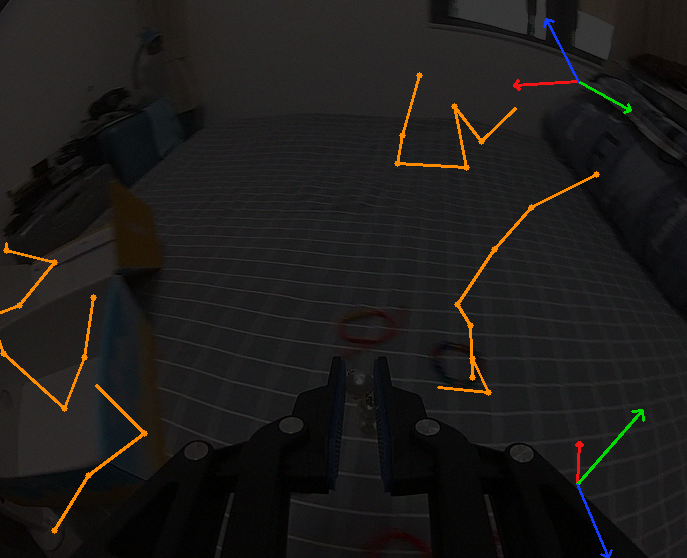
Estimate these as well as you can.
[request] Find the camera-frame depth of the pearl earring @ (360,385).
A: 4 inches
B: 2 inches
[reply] A
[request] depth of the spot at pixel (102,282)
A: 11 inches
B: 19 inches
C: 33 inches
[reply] A
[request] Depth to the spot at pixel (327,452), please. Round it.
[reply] 3 inches
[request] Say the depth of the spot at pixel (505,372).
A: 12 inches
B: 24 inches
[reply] A
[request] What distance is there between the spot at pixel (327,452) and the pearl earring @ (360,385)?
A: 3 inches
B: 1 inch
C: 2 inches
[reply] C
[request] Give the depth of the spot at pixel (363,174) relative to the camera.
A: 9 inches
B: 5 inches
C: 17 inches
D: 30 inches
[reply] D
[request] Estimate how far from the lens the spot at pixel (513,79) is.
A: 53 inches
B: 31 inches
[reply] B
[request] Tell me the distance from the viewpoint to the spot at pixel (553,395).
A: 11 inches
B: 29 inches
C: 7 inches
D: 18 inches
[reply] A
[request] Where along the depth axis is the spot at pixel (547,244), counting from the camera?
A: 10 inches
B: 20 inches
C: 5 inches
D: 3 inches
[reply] B
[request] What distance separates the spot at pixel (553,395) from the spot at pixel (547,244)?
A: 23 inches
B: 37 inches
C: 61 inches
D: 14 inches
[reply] D
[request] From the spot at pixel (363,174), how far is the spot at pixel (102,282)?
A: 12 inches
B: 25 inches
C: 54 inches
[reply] B
